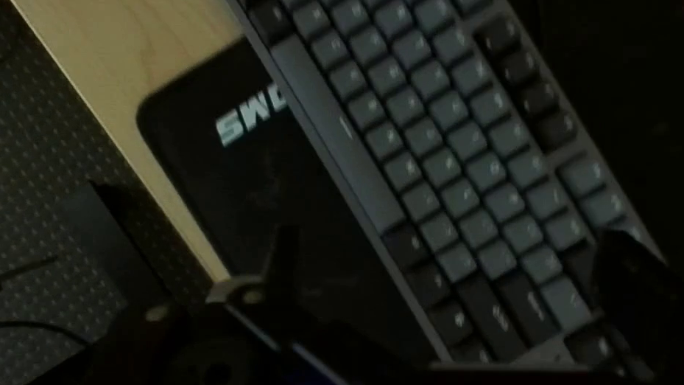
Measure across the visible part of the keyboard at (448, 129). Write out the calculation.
Real size ~ 12.9 cm
Endpoints: (342, 193), (549, 69)
Size in pixels = sqrt((549 - 342)**2 + (193 - 69)**2) = 241 px
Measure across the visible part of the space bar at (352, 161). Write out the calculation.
Real size ~ 11.7 cm
Endpoints: (281, 42), (392, 226)
Size in pixels = sqrt((392 - 281)**2 + (226 - 42)**2) = 215 px
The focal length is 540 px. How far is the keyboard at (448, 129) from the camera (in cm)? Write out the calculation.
Distance = focal length * real size / size in pixels = 540 * 12.9 / 241 = 28.9 cm
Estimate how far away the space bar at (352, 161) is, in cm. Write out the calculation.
Distance = focal length * real size / size in pixels = 540 * 11.7 / 215 = 29.4 cm
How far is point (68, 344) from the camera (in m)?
1.085
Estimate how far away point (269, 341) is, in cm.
9.9
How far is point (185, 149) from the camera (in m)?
0.319
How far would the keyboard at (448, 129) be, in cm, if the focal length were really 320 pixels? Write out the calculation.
Distance = focal length * real size / size in pixels = 320 * 12.9 / 241 = 17.1 cm
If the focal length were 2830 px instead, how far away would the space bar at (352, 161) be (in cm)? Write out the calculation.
Distance = focal length * real size / size in pixels = 2830 * 11.7 / 215 = 154.0 cm
